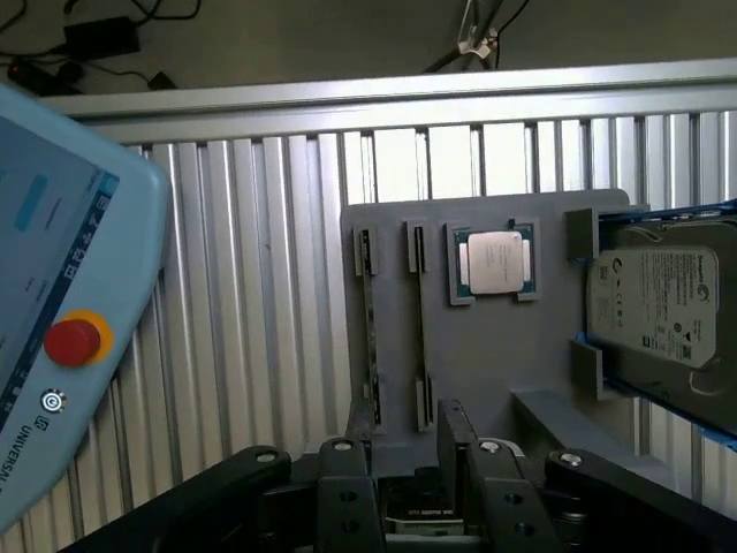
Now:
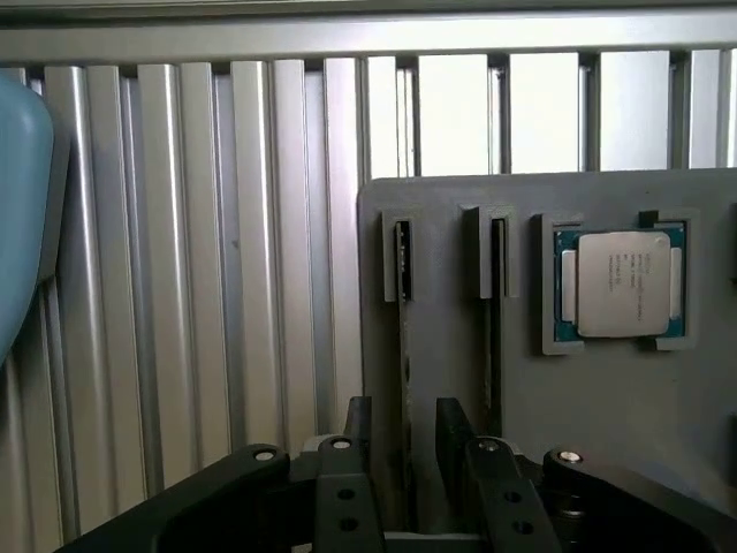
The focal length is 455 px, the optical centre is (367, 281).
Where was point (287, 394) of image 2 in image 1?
[301, 336]
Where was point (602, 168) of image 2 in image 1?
[487, 194]
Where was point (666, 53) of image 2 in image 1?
[522, 124]
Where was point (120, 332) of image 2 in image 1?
[199, 301]
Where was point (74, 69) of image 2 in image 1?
[169, 145]
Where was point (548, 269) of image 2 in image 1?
[451, 254]
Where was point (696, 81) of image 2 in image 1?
[541, 139]
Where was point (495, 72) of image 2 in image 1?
[422, 135]
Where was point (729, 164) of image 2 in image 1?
[565, 188]
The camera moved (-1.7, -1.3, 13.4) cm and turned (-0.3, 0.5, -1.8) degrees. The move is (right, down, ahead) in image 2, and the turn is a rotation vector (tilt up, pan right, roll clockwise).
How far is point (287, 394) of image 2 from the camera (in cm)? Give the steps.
Match in image 1: (301, 336)
Lens distortion: small
Corrected for the turn = (301, 336) rotated by (0.3, -0.5, 1.8) degrees = (295, 331)
Parallax in y = 331 − 394 = -63 px
Pixels from centre = 331 − 281 = 50 px
Depth = (focal length × move down − pixels from centre × move ahead) / parallax = (455 × (-1.3) − 50 × 13.4) / (-63) = (-591.5 − 670) / (-63) = -1261.5 / (-63) = 20.0 cm
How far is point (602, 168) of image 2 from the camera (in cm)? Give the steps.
Match in image 1: (487, 194)
Lens distortion: small
Corrected for the turn = (487, 194) rotated by (0.3, -0.5, 1.8) degrees = (486, 195)
Parallax in x = 486 − 602 = -116 px
Pixels from centre = 486 − 367 = 119 px
Depth = (focal length × move right − pixels from centre × move ahead) / parallax = (455 × (-1.7) − 119 × 13.4) / (-116) = (-773.5 − 1594.6) / (-116) = -2368.1 / (-116) = 20.4 cm
